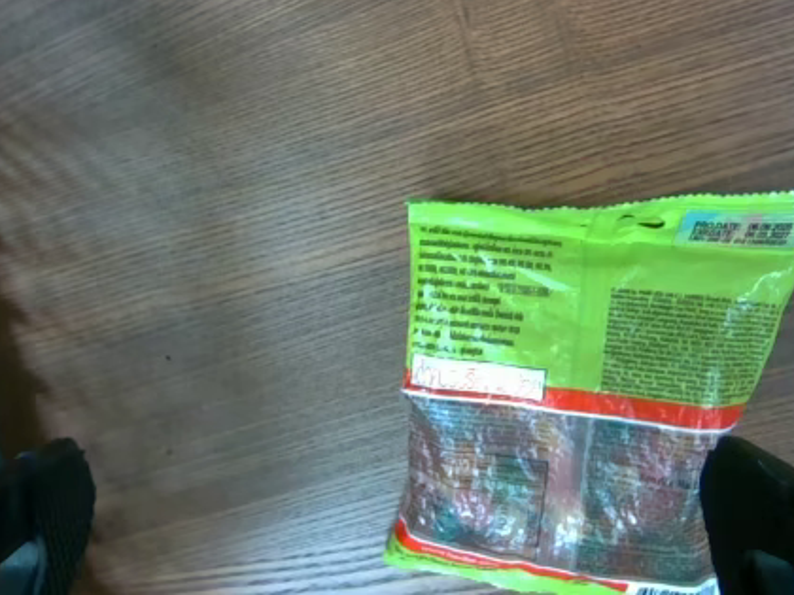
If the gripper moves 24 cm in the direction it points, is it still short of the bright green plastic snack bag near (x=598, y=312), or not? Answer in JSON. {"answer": false}
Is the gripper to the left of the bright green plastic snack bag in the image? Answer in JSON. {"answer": true}
